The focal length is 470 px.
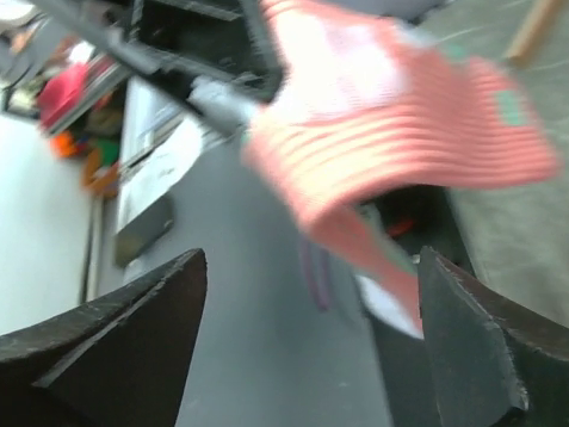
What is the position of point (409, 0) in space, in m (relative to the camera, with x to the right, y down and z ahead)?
(0.175, -0.297, 0.632)

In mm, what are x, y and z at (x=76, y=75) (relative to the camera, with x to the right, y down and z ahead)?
(-532, -355, 1242)

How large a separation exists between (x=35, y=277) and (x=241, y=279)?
202.1 cm

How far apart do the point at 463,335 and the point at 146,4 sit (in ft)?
0.572

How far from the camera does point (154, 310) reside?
107mm

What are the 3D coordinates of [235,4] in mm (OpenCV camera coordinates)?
(-18, -77, 173)

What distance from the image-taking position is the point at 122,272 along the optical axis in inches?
32.01

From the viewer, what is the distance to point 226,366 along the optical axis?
1.904ft

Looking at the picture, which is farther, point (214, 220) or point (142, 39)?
point (214, 220)

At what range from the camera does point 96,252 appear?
2599mm

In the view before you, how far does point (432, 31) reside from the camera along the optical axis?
586mm

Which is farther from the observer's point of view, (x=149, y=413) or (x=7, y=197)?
(x=7, y=197)

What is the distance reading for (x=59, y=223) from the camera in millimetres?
2538

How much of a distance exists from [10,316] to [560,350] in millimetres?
2441

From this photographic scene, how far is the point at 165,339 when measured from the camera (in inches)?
4.48

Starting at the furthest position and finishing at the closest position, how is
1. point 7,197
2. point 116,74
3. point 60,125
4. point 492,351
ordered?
point 7,197 > point 60,125 > point 116,74 > point 492,351

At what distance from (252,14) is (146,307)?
112 mm

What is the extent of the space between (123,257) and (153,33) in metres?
0.671

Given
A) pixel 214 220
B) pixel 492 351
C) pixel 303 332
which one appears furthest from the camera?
pixel 214 220

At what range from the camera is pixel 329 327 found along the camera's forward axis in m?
0.503

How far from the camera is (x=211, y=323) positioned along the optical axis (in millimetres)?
628

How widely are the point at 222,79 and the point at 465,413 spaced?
139mm
